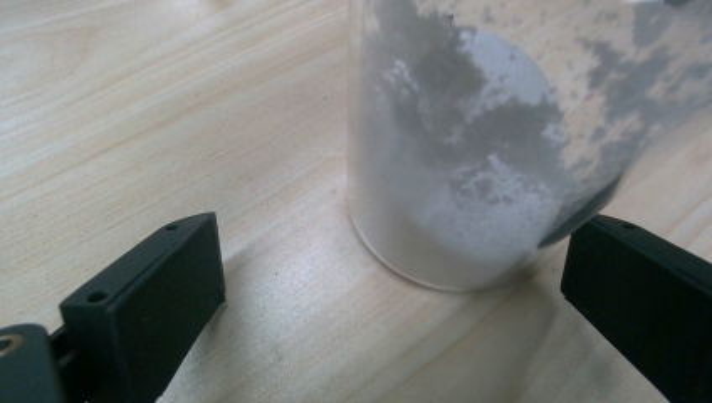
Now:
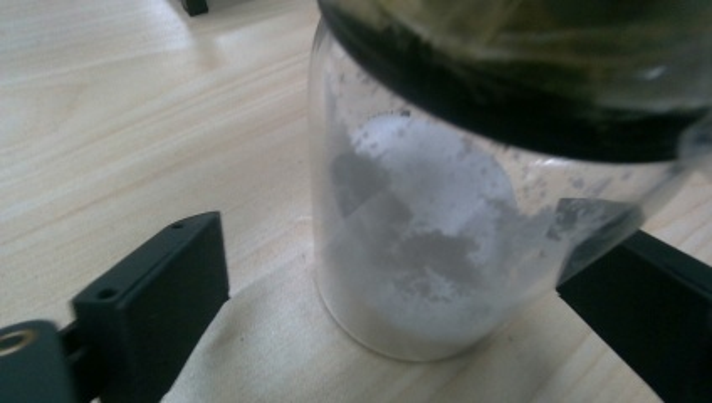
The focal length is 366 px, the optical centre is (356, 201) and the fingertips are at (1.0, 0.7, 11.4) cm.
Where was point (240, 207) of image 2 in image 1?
[266, 145]
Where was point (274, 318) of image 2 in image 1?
[307, 253]
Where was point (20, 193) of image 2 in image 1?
[45, 141]
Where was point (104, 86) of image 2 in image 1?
[117, 29]
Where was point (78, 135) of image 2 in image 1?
[94, 79]
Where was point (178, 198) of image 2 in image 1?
[202, 138]
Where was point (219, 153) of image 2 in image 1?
[240, 92]
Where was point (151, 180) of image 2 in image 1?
[173, 121]
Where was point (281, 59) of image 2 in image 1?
out of view
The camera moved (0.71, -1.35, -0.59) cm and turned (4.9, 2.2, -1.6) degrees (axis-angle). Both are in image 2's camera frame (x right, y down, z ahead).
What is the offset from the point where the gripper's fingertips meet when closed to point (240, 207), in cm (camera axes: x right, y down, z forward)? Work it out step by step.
Same point in image 1: (266, 145)
Lens distortion: small
With the camera's turn undone = (266, 145) rotated by (-4.9, -2.2, 1.6) degrees = (253, 174)
Shift in y = 174 − 207 = -33 px
Pixels from centre = 174 − 201 = -27 px
Depth = (focal length × move down − pixels from centre × move ahead) / shift = (366 × (-1.35) − (-27) × (-0.59)) / (-33) = (-494.1 − 15.93) / (-33) = -510.03 / (-33) = 15.5 cm
Right of the camera = (x − centre x) × depth / focal length = (240 − 356) × 15.5 / 366 = -4.9 cm
Down from the camera = (y − centre y) × depth / focal length = (207 − 201) × 15.5 / 366 = 0.3 cm
Offset = (right, down, depth) − fingertips = (-4.9, 0.3, 15.5) − (1.0, 0.7, 11.4) = (-5.9, -0.4, 4.1) cm
Between the fingers? no
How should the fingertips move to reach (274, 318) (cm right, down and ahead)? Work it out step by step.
Same point in image 1: (307, 253)
Lens distortion: small
With the camera's turn undone = (307, 253) rotated by (-4.9, -2.2, 1.6) degrees = (290, 284)
Shift in y = 284 − 318 = -34 px
Pixels from centre = 284 − 201 = 83 px
Depth = (focal length × move down − pixels from centre × move ahead) / shift = (366 × (-1.35) − 83 × (-0.59)) / (-34) = (-494.1 − (-48.97)) / (-34) = -445.13 / (-34) = 13.1 cm
Right of the camera = (x − centre x) × depth / focal length = (274 − 356) × 13.1 / 366 = -2.9 cm
Down from the camera = (y − centre y) × depth / focal length = (318 − 201) × 13.1 / 366 = 4.2 cm
Offset = (right, down, depth) − fingertips = (-2.9, 4.2, 13.1) − (1.0, 0.7, 11.4) = (-3.9, 3.5, 1.7) cm
Between the fingers? no
